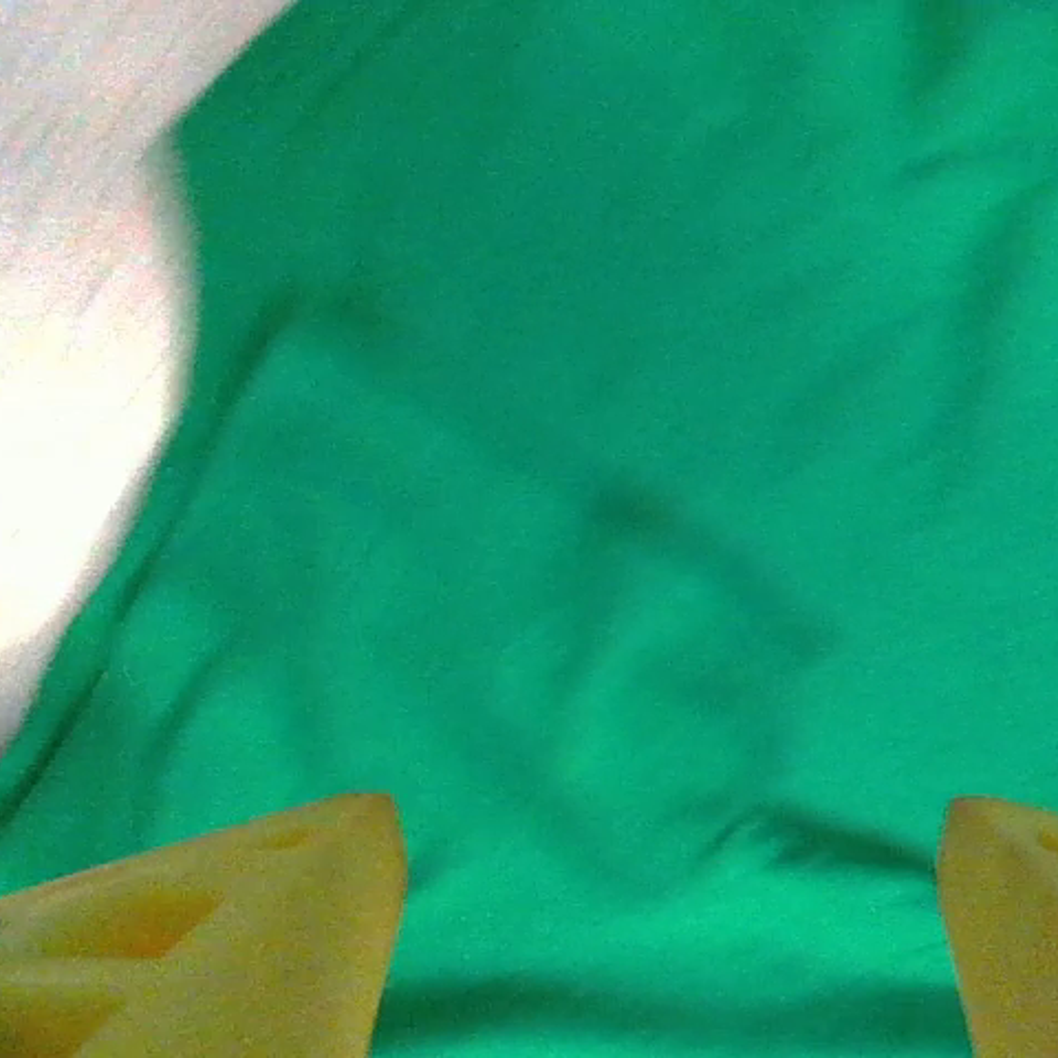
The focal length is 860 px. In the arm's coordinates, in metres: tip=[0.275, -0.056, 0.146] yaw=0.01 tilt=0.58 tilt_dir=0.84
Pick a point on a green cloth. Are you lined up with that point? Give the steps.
Green cloth: pixel (730, 446)
Spot straight below the gripper: (458, 642)
Offset right in the image ≈ 0.075 m
Offset up in the image ≈ 0.049 m
Image right, in the arm's axes = (cos(yaw), sin(yaw)) = (cos(0.01), sin(0.01)) = (1.000, 0.010)
Image up, in the arm's axes = (-sin(yaw), cos(yaw)) = (-0.010, 1.000)
Move = offset right × image right + offset up × image up = 0.075 × (1.000, 0.010) + 0.049 × (-0.010, 1.000) = (0.075, 0.050) m
Goal = tip + move = (0.275, -0.056) + (0.075, 0.050) = (0.350, -0.006) m
Length of the move = √(0.075² + 0.050²) = 0.090 m
Lined up (within 0.02 m)? 0.090 ≥ 0.02, so no
